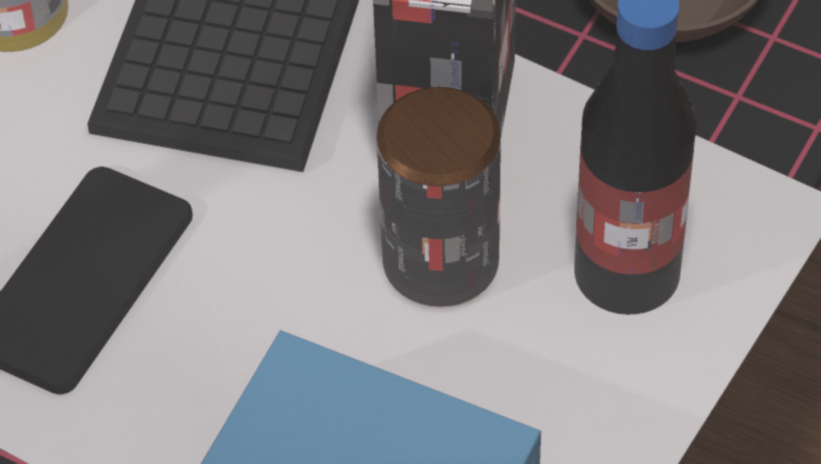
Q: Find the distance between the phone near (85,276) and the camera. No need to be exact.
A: 1.5 m
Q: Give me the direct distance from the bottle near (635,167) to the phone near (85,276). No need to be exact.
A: 0.3 m
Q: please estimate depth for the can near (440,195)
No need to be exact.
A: 1.4 m
